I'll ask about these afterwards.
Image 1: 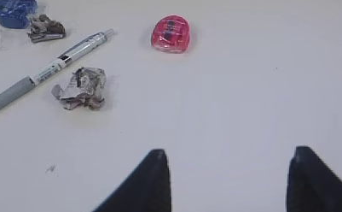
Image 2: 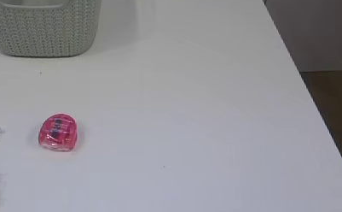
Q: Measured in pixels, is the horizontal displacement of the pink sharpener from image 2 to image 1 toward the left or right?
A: Right
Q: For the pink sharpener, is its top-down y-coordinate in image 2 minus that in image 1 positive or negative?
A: Positive
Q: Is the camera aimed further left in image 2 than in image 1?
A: No
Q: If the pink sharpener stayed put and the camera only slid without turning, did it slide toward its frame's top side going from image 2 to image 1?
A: No
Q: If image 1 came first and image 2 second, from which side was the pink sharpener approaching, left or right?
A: Right
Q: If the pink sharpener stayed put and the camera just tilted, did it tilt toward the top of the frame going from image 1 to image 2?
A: Yes
